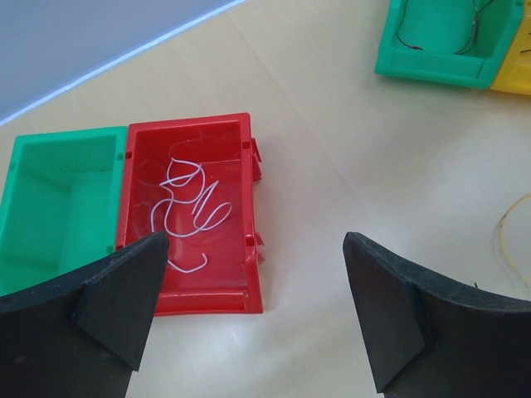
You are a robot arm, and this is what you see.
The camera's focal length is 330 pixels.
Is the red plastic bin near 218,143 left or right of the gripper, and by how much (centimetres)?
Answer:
4 cm left
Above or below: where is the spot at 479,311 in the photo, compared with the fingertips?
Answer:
Below
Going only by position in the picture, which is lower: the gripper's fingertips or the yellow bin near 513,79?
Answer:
The gripper's fingertips
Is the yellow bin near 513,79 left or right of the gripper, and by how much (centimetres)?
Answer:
25 cm right
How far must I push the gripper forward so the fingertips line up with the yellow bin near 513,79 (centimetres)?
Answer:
Roughly 22 cm
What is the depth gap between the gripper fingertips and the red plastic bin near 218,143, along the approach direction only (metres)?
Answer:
Roughly 0.17 m
